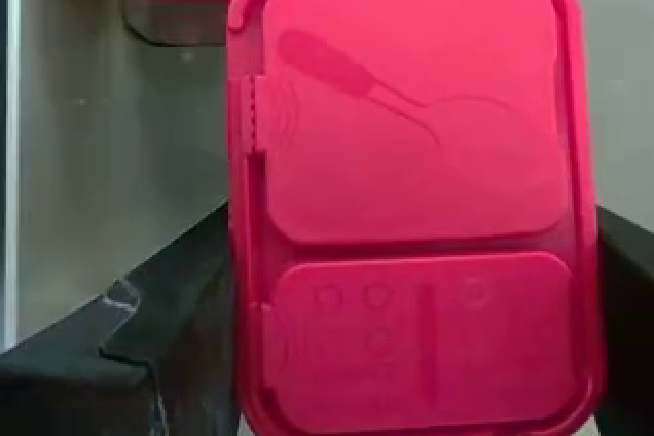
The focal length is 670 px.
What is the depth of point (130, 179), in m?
0.18
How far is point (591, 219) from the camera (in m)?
0.09
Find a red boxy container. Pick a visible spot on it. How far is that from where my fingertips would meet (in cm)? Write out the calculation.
Where the fingertips would meet: pixel (419, 233), depth ~ 10.9 cm
Red boxy container: pixel (416, 210), depth ~ 8.7 cm
Ahead = object depth - fingertip depth = 8.7 - 10.9 = -2.2 cm
Right of the fingertips ~ -0.2 cm
Down from the fingertips ~ -0.7 cm
Total distance = sqrt(ahead**2 + right**2 + down**2) = sqrt((-2.2)**2 + (-0.2)**2 + (-0.7)**2) = 2.3 cm
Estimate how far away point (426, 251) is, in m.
0.09
